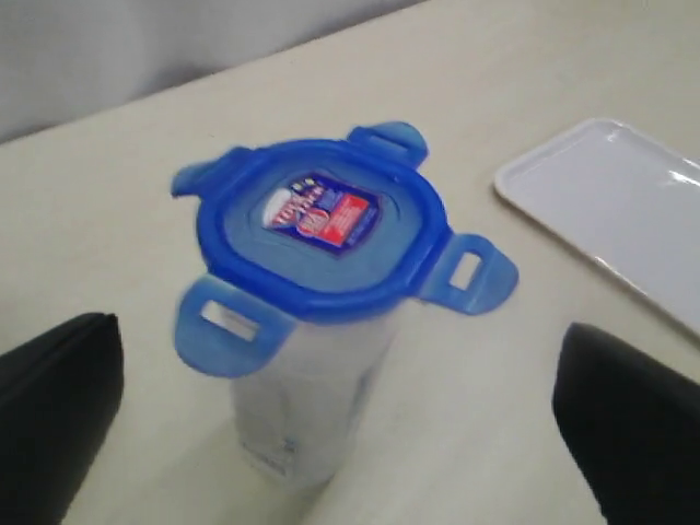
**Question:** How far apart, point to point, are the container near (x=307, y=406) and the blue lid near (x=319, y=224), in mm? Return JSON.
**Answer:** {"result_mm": 77}

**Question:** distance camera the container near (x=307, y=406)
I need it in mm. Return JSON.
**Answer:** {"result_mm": 209}

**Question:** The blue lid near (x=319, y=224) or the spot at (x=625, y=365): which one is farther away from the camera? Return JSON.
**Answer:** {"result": "blue lid near (x=319, y=224)"}

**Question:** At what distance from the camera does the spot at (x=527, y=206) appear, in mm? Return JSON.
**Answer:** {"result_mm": 443}

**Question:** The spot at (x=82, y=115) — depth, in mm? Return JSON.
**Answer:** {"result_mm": 499}

